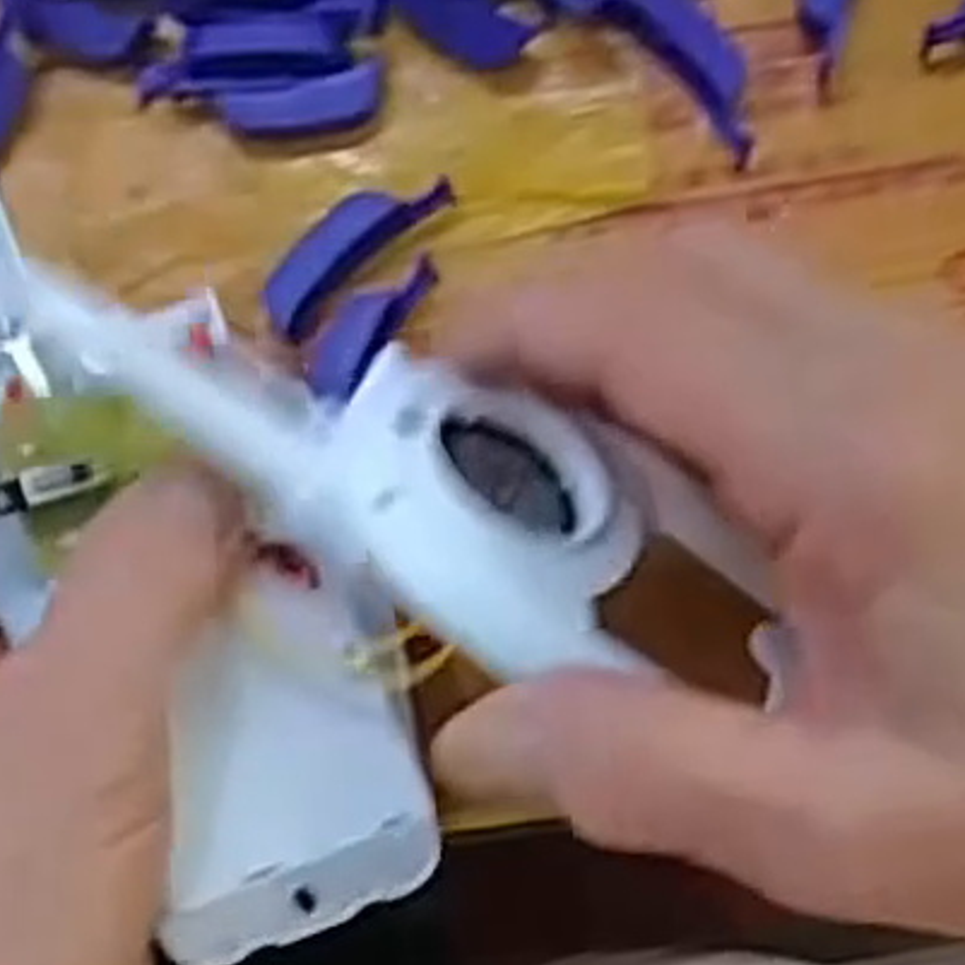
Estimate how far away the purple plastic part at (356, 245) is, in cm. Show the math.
Opposite edges: (271, 329), (443, 178)
Physical size ≈ 4.4 cm
Apparent size = √((443 − 271)² + (329 − 178)²) = 229 px
Focal length ≈ 1720 px
Depth = focal length × physical size ÷ apparent size = 1720 × 4.4 ÷ 229 = 33.0 cm
